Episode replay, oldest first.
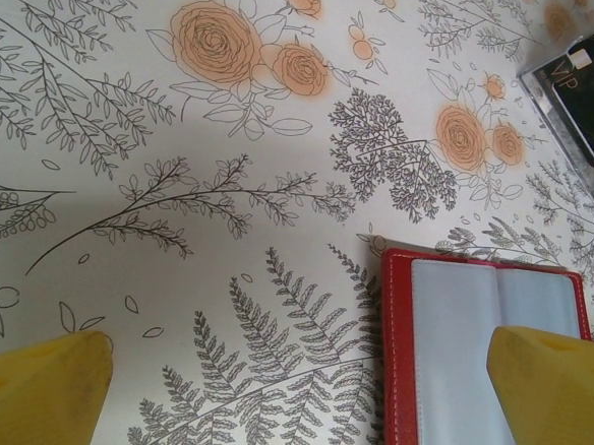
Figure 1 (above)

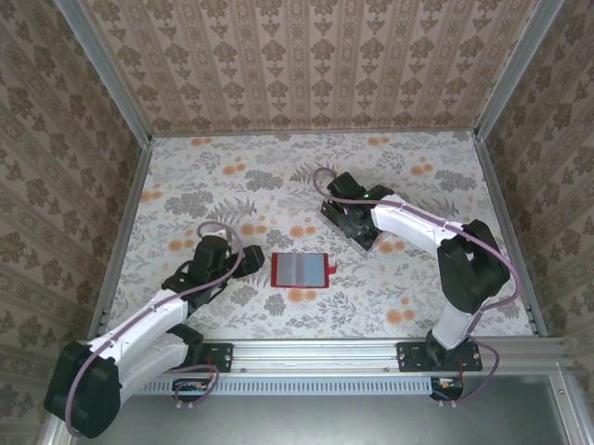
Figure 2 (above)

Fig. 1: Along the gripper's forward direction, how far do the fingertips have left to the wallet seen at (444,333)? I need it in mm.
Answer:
roughly 66 millimeters
